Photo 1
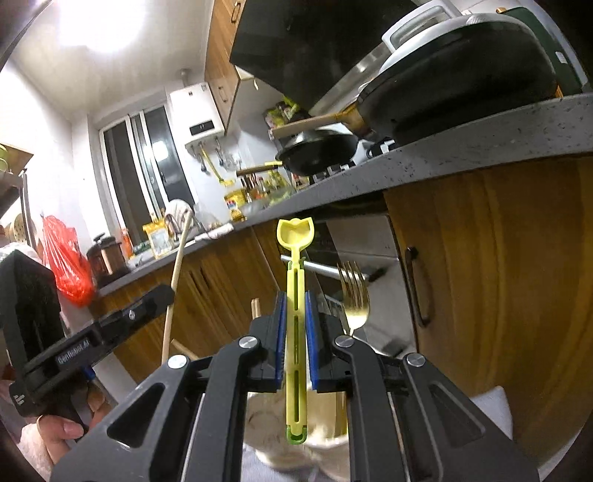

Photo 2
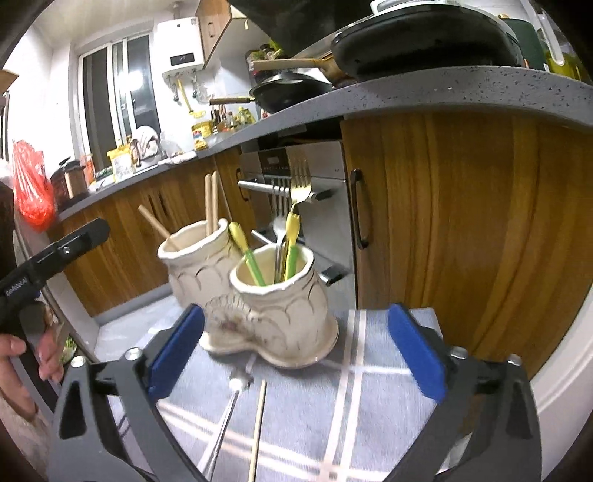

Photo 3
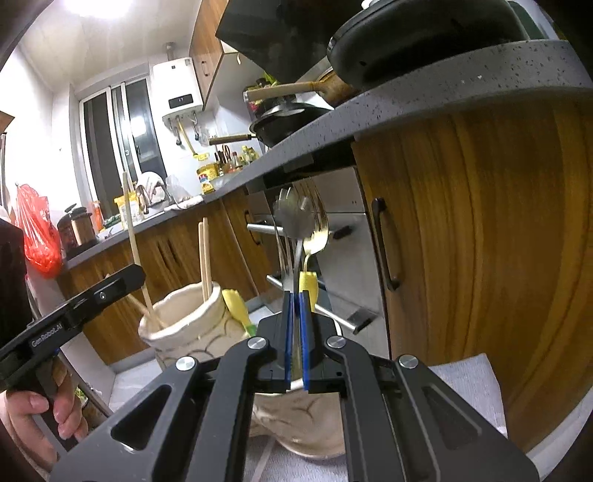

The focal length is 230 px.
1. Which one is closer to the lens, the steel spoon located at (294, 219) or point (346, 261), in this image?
the steel spoon located at (294, 219)
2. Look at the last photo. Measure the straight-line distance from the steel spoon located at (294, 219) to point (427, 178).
roughly 18.5 centimeters
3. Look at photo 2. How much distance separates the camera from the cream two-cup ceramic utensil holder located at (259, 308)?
roughly 18.9 centimeters
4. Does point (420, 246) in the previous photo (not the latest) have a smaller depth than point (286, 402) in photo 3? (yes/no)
no
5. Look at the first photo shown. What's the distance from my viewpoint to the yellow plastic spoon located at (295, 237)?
roughly 14.9 centimeters
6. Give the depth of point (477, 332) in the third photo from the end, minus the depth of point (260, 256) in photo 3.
-115.7 centimeters
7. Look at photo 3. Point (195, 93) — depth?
roughly 140.2 centimeters
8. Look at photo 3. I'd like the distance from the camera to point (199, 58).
roughly 118.0 centimeters
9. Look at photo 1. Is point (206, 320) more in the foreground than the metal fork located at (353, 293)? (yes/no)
no
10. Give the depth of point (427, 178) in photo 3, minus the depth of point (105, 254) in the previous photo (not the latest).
-78.7 centimeters
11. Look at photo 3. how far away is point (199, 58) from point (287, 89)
roughly 140.4 centimeters
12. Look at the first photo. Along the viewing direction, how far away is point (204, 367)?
roughly 7.1 centimeters
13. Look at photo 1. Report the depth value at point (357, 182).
roughly 32.4 centimeters
